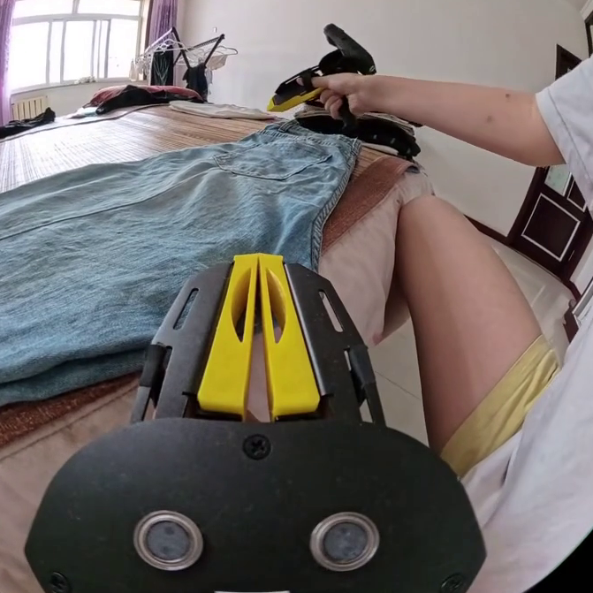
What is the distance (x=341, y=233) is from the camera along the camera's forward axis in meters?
0.46

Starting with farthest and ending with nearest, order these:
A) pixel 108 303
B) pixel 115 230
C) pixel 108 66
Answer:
pixel 108 66
pixel 115 230
pixel 108 303

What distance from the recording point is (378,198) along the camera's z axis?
0.59 metres

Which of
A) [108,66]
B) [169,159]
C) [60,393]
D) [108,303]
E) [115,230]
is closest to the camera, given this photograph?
[60,393]

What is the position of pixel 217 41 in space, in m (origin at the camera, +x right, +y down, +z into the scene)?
(-1.099, -4.043, 2.545)

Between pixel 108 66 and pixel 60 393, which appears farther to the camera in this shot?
pixel 108 66

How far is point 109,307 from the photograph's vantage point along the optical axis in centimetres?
19.8

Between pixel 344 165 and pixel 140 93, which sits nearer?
pixel 344 165

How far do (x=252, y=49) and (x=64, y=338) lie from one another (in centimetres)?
497.3

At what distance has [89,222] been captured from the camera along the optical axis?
0.29 metres

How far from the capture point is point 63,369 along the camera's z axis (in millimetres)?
144

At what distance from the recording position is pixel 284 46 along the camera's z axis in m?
2.70

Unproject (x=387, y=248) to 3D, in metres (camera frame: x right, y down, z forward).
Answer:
(0.211, -0.104, 0.559)

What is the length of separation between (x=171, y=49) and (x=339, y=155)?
4.34 m

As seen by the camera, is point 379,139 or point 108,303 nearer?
point 108,303

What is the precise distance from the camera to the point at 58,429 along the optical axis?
12.4cm

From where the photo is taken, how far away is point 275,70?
298.6 centimetres

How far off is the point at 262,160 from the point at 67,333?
0.59m

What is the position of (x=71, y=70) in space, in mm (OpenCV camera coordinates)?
(-4010, -4044, 2080)

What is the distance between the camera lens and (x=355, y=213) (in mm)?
513

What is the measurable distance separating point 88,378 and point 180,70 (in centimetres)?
484.1

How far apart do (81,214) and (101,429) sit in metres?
0.34

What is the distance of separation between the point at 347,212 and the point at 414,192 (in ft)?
1.61
